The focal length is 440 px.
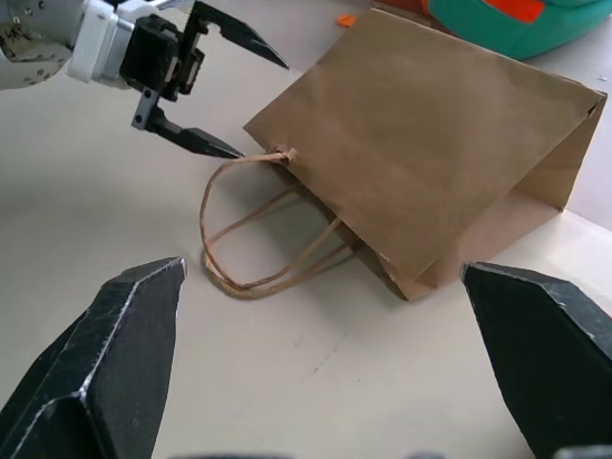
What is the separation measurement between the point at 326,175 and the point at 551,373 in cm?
24.7

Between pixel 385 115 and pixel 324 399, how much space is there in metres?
0.193

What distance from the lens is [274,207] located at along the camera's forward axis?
35.1cm

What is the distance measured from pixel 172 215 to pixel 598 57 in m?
0.465

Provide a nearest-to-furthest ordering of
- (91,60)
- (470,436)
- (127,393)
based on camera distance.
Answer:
(127,393), (470,436), (91,60)

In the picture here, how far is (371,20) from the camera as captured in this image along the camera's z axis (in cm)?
36.0

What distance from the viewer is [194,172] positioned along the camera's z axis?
1.271 feet

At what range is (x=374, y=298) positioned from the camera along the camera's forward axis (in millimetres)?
288

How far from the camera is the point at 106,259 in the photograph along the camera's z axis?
32.5 cm

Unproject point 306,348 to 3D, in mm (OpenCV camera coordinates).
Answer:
(0, 71, 266)

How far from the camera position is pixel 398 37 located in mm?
340

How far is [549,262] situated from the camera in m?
0.298

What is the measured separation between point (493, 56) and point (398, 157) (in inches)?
3.68

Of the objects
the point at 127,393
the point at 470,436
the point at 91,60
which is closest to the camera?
the point at 127,393

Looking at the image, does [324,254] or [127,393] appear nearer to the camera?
[127,393]

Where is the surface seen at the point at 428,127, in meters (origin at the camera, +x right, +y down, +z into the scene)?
(0.080, -0.067, 0.291)

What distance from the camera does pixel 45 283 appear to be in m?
0.315

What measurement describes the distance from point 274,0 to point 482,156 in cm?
50.4

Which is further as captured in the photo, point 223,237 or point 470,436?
point 223,237

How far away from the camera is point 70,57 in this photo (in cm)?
31.7

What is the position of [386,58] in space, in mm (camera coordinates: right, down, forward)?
(61, -130, 336)

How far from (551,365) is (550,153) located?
0.215m

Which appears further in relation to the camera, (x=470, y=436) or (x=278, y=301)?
(x=278, y=301)
